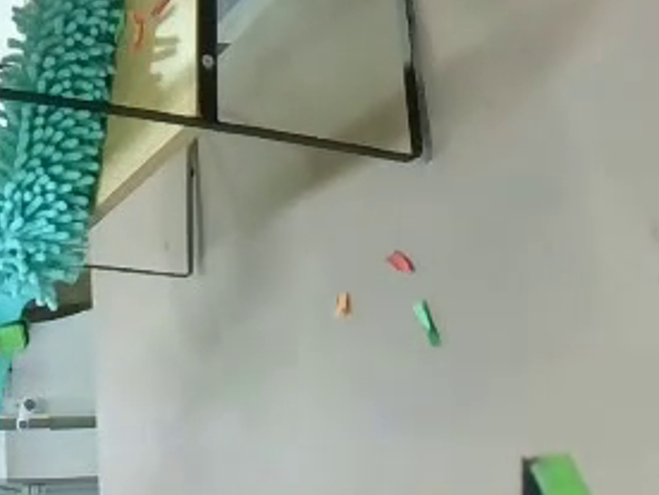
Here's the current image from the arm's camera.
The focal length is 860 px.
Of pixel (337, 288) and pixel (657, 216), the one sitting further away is pixel (337, 288).
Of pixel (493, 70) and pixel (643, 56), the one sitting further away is pixel (493, 70).
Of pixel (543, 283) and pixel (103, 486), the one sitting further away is pixel (103, 486).
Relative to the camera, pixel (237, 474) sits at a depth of 803 millimetres.
